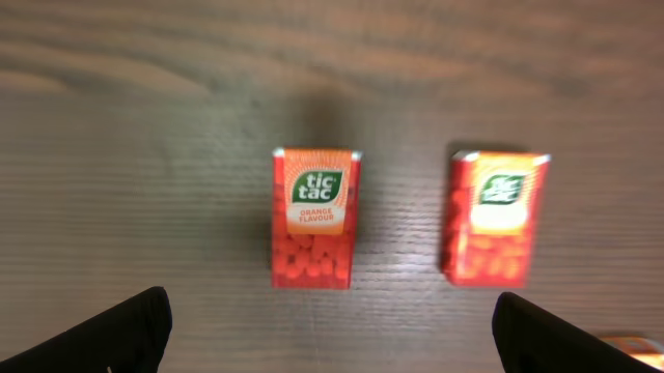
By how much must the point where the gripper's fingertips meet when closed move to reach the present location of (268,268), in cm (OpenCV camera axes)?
(-2.8, 0.4, 6.9)

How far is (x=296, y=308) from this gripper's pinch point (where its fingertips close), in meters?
0.078

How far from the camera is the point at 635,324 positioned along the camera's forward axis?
17.8 cm

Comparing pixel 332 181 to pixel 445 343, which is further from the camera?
pixel 445 343

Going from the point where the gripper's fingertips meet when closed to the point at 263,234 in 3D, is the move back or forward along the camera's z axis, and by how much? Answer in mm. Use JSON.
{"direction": "forward", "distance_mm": 66}

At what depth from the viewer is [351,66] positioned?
5.98 inches

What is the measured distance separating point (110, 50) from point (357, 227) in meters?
0.138

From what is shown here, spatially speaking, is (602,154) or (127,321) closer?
(127,321)

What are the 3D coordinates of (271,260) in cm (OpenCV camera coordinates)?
(-2.6, 3.6, 16.5)

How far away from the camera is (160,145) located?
0.154 meters

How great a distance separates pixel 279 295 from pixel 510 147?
0.134 metres

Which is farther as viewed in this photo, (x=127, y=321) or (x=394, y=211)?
(x=394, y=211)

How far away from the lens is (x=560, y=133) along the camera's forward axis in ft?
0.524

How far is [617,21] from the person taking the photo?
15.3 cm

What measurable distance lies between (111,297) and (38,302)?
35mm

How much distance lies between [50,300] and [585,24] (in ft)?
0.940

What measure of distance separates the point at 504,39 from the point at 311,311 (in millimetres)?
158

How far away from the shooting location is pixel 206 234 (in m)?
0.162

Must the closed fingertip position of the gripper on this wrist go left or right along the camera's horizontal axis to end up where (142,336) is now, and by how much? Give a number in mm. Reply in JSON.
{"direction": "left", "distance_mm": 48}

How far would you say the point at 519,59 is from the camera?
15.4 centimetres

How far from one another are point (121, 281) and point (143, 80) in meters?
0.097

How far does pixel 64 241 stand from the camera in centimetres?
16.0

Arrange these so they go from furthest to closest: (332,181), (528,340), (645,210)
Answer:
(645,210) → (332,181) → (528,340)

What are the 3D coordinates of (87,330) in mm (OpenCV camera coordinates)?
(-51, 31, 72)

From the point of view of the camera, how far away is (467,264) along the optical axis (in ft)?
0.518

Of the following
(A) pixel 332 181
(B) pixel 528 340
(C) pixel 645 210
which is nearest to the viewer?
(B) pixel 528 340

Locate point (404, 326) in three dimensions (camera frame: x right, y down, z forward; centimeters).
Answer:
(4.1, 7.2, 17.3)
